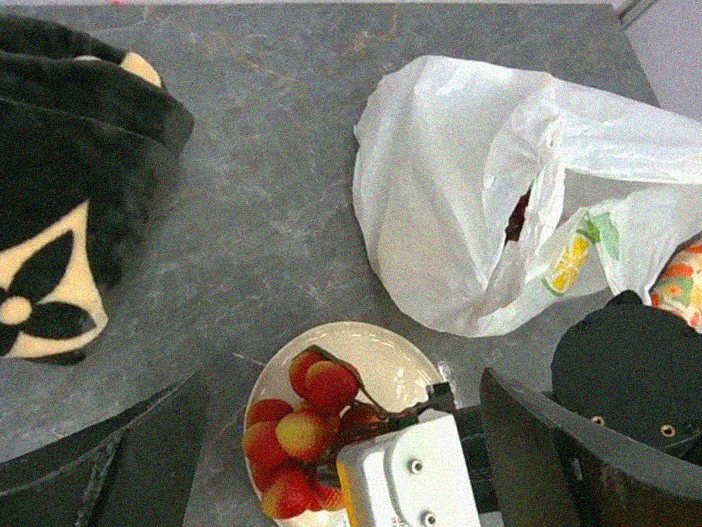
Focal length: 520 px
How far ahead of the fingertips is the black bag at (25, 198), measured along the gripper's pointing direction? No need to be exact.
211 mm.
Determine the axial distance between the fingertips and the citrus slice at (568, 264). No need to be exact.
263 mm.
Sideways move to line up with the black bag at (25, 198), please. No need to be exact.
223 mm left.
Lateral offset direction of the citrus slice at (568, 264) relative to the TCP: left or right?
Right.
